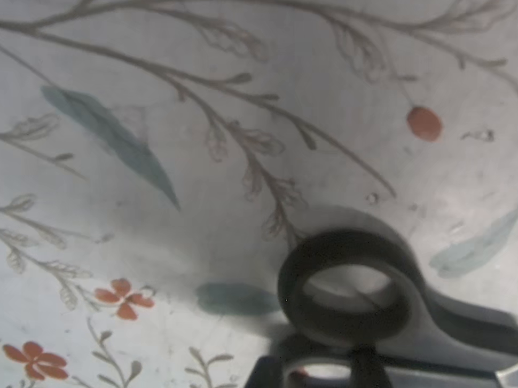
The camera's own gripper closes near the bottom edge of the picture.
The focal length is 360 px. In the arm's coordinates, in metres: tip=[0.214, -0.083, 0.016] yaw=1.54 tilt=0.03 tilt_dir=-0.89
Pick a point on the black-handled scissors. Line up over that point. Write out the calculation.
Black-handled scissors: pixel (445, 349)
Spot straight below the gripper: (312, 360)
Gap right in the image ~ 0.035 m
Gap up in the image ~ 0.005 m
Image right, in the arm's axes = (cos(yaw), sin(yaw)) = (cos(1.54), sin(1.54)) = (0.031, 1.000)
Image up, in the arm's axes = (-sin(yaw), cos(yaw)) = (-1.000, 0.031)
Move = gap right * image right + gap up * image up = 0.035 * (0.031, 1.000) + 0.005 * (-1.000, 0.031) = (-0.004, 0.035) m
New position = tip + move = (0.214, -0.083) + (-0.004, 0.035) = (0.210, -0.048) m
Distance to move = sqrt((-0.004)**2 + 0.035**2) = 0.035 m
Lined up before moving (within 0.02 m)? 0.035 >= 0.02, so no
